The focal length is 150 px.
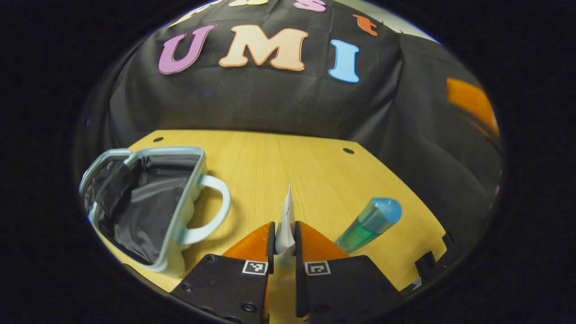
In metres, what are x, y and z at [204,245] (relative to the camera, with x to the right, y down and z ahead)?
(-0.126, 0.137, 0.158)

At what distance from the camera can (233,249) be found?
80 mm

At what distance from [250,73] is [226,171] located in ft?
1.41

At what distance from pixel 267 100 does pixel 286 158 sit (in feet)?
0.97

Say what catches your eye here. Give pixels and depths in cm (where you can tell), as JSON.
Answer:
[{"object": "desk", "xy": [278, 167], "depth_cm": 38.5}, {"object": "small white tube", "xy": [285, 222]}, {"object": "suitcase", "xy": [149, 204]}, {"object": "blue bottle", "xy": [370, 224]}]

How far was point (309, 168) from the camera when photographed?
1.326 ft

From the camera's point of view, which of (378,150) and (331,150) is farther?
(378,150)

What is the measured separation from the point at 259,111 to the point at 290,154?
10.11 inches

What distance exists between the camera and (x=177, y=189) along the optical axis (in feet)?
0.76

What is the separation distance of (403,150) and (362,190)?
1.922 ft

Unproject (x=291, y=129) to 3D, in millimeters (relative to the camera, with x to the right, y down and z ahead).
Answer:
(18, -178, 624)

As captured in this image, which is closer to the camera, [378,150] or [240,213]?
[240,213]

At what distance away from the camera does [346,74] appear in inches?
19.15

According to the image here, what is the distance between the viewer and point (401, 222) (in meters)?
0.24

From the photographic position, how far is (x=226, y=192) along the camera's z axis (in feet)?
0.68

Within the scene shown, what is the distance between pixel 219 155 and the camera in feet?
1.31

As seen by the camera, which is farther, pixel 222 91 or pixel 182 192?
pixel 222 91

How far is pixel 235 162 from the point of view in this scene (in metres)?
0.38
